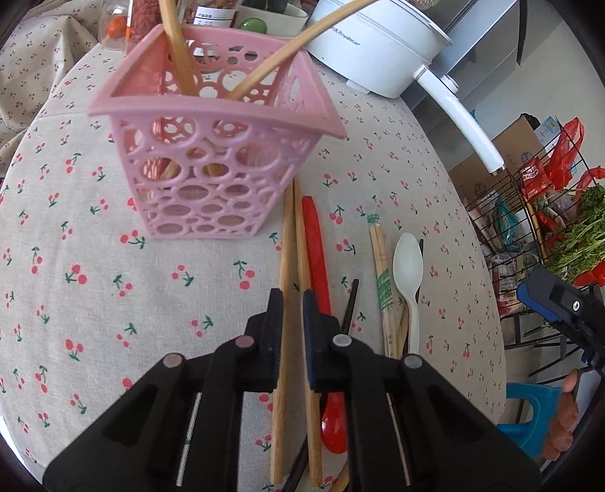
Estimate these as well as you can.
How much farther the spot at (253, 329) is than the spot at (195, 147) from the camera: 2.1 centimetres.
For the spot at (199, 228) versus the spot at (438, 345), the deeper object is the spot at (438, 345).
The camera sees the spot at (267, 310) at a depth of 9.8 centimetres.
The spot at (123, 261) is at a depth of 11.0 centimetres.
Along the camera's viewing axis, the spot at (361, 62) is 26.0 centimetres out.
The spot at (253, 329) and the spot at (123, 261) sit about 8.9 centimetres from each other.
